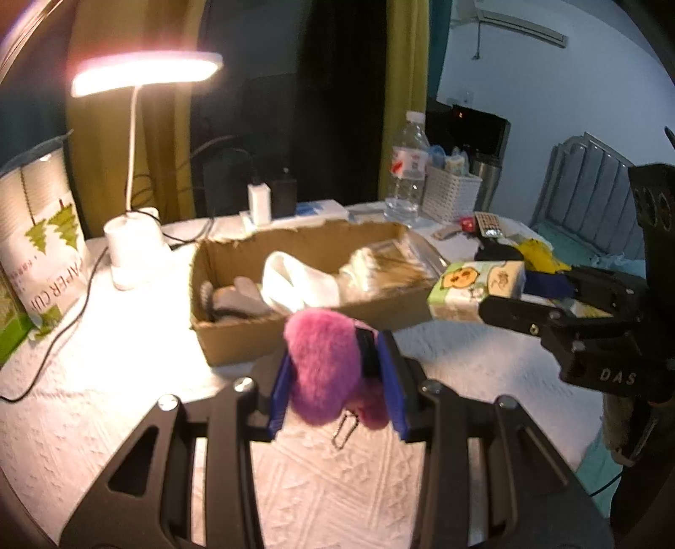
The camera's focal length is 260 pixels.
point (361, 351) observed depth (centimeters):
10.9
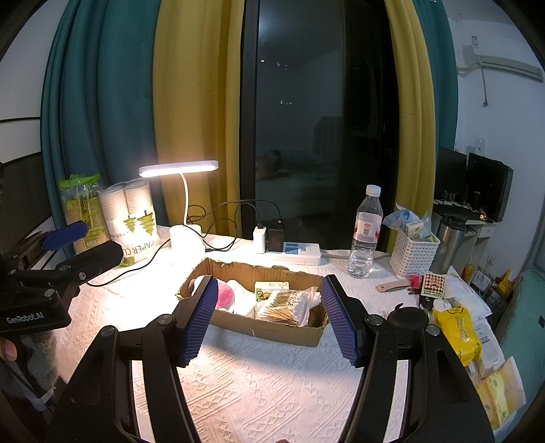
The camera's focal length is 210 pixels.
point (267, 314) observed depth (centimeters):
31.7
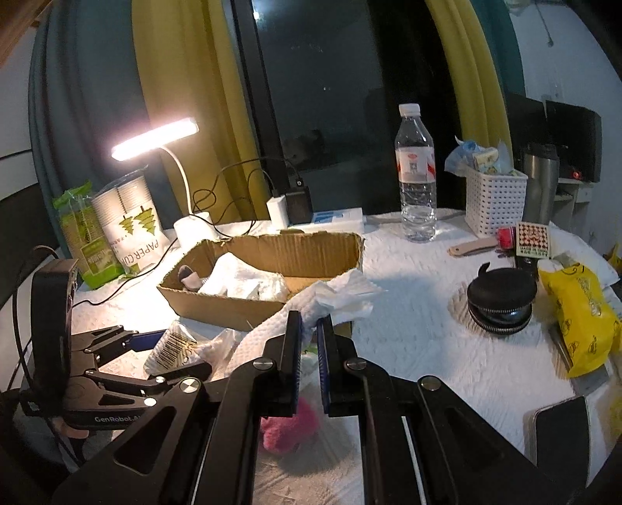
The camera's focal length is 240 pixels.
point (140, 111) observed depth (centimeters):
50.0
